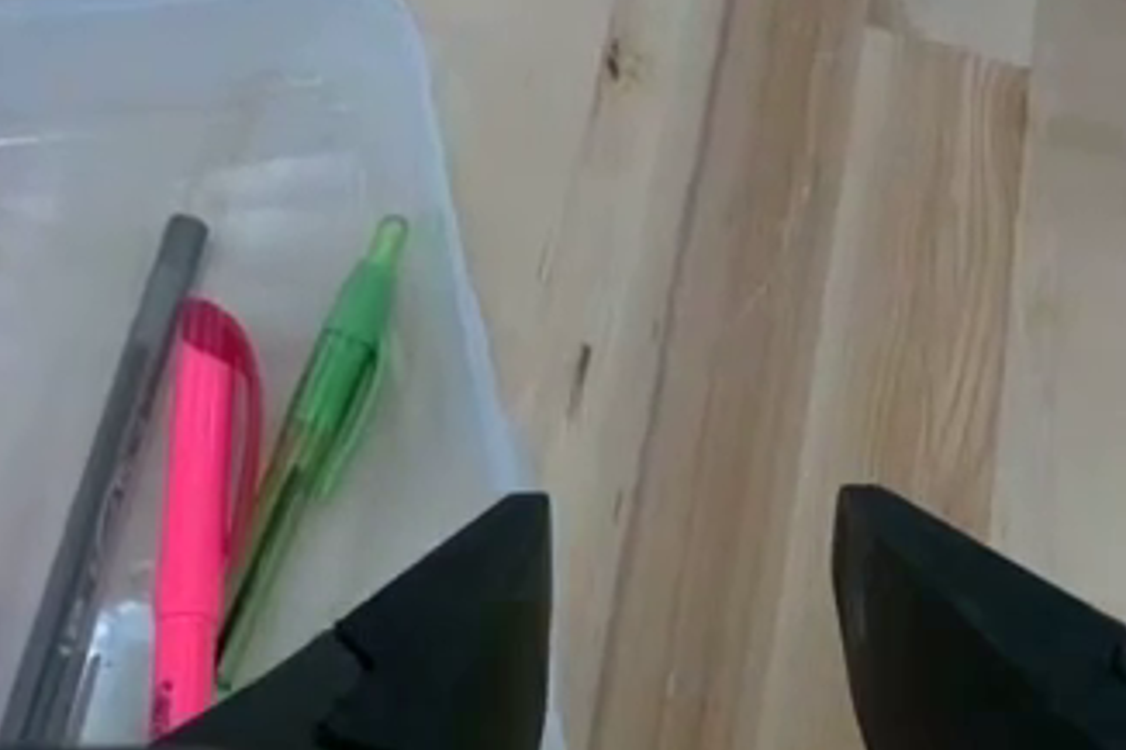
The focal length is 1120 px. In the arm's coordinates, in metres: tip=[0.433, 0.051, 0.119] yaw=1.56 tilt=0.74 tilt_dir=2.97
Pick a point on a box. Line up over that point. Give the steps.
Box: pixel (419, 167)
Going straight down, the gripper lands at: (560, 672)
Offset right in the picture ≈ -0.033 m
Offset up in the picture ≈ 0.094 m
Picture right, in the arm's axes = (cos(yaw), sin(yaw)) = (cos(1.56), sin(1.56)) = (0.011, 1.000)
Picture up, in the arm's axes = (-sin(yaw), cos(yaw)) = (-1.000, 0.011)
Move = offset right × picture right + offset up × picture up = -0.033 × (0.011, 1.000) + 0.094 × (-1.000, 0.011) = (-0.094, -0.032) m
Target = tip + move = (0.433, 0.051) + (-0.094, -0.032) = (0.339, 0.019) m
Length of the move = √((-0.094)² + (-0.032)²) = 0.099 m
Already lined up (within 0.02 m)? 0.099 ≥ 0.02, so no
